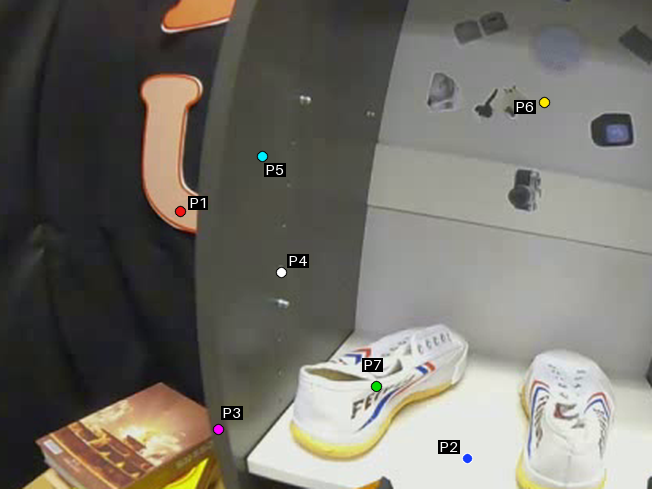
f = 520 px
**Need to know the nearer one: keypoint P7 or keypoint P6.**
keypoint P7

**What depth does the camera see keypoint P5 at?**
34.0 cm

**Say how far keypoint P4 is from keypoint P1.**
56.8 cm

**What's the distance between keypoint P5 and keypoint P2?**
28.1 cm

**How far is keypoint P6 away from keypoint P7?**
36.9 cm

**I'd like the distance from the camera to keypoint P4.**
39.3 cm

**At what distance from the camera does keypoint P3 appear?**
33.6 cm

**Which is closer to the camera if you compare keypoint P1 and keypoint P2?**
keypoint P2

